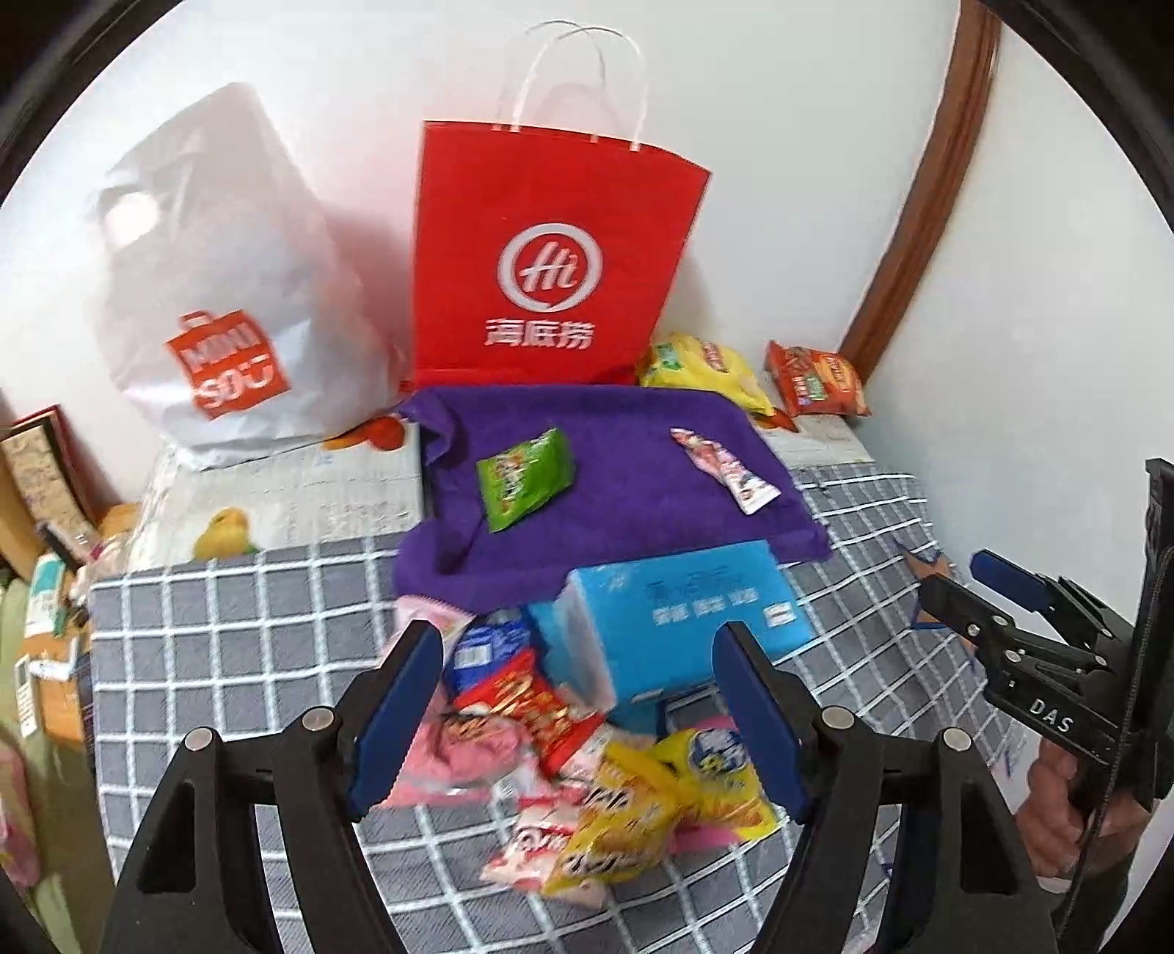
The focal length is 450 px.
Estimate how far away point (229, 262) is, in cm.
18.8
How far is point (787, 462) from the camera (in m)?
0.483
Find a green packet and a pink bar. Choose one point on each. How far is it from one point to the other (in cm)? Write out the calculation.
Green packet: pixel (525, 479), depth: about 32.9 cm
Pink bar: pixel (723, 470), depth: about 41.3 cm
Difference across the image: about 17.7 cm
Depth difference = 41.3 - 32.9 = 8.4 cm
Straight-line distance = sqrt(difference across the image^2 + depth difference^2) = sqrt(17.7^2 + 8.4^2) = 19.6 cm
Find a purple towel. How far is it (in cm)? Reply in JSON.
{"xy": [624, 514], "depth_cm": 37.3}
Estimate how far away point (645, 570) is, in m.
0.274
